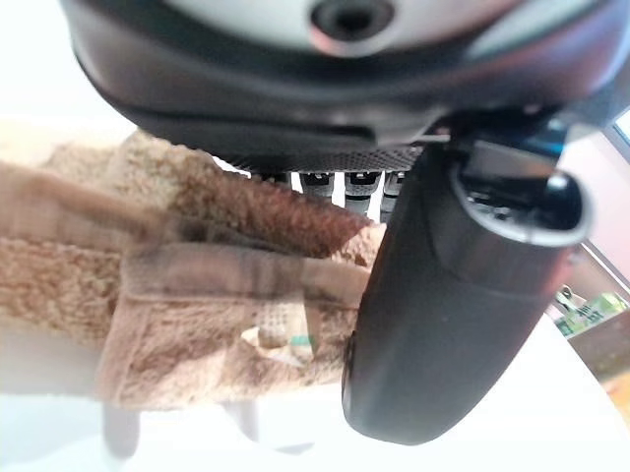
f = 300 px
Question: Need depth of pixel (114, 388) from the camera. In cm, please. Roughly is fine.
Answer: Looks like 8 cm.

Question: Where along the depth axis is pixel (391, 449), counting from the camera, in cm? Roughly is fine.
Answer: Roughly 15 cm from the viewpoint.

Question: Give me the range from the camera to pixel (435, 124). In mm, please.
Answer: Close to 52 mm.

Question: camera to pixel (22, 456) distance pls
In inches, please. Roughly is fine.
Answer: Looks like 3 in.

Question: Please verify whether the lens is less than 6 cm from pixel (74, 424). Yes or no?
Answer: no

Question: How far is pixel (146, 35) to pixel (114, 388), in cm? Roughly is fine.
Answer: Somewhere around 8 cm.

